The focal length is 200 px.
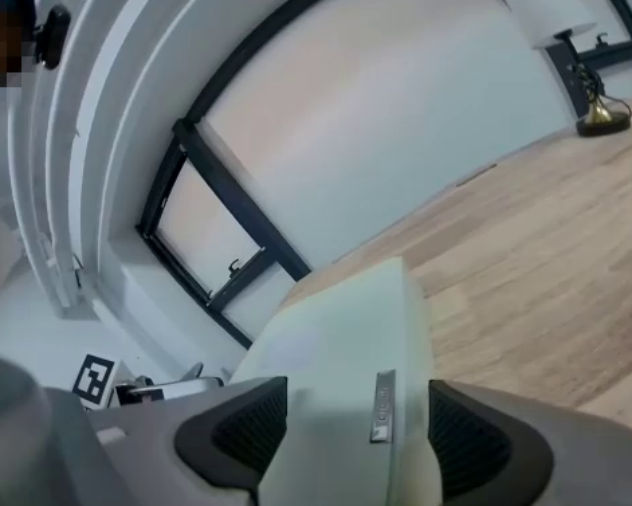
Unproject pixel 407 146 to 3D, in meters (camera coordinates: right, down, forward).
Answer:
(0.355, -0.450, 0.749)

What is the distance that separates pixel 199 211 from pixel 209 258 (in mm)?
328

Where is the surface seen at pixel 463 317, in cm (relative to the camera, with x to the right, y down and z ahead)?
(12.7, 5.4, 14.0)

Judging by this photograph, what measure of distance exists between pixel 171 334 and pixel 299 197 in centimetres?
145.1

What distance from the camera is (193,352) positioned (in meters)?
1.41

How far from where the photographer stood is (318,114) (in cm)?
81.8

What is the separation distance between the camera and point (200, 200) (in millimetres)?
1197

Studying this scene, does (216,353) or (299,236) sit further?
(216,353)

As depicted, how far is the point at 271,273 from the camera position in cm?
121.3

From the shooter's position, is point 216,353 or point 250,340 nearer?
point 216,353

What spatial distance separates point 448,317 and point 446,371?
5.6cm

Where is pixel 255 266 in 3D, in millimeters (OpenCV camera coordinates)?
(-355, 74, 1201)

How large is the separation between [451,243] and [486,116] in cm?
80.3

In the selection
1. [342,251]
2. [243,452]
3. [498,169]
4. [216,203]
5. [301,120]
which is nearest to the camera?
[243,452]

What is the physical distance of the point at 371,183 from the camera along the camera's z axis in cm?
86.1

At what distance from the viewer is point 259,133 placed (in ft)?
3.07

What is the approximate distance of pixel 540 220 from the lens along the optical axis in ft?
0.48

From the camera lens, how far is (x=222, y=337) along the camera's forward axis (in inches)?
59.29

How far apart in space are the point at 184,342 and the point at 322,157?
1591mm

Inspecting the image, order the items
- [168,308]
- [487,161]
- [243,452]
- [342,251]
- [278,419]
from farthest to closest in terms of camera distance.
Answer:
[168,308]
[342,251]
[487,161]
[278,419]
[243,452]

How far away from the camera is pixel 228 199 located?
1.03 m

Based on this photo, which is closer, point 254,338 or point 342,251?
point 342,251

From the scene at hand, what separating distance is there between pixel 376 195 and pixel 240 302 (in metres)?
1.15
